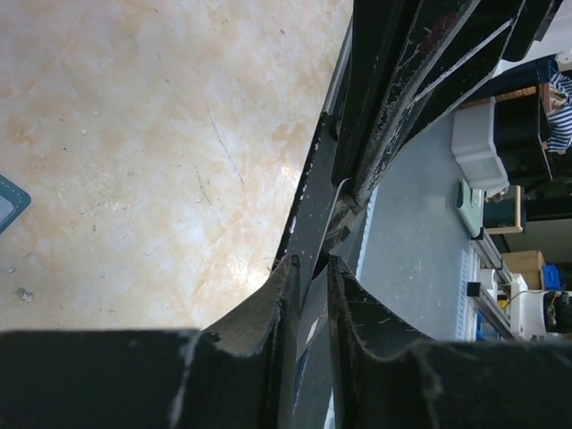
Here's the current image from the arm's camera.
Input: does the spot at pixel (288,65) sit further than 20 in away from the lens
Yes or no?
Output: no
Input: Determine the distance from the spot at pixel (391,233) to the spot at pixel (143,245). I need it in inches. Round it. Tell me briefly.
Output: About 14 in.
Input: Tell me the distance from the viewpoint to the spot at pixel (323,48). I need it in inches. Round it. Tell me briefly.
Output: 18 in, roughly.
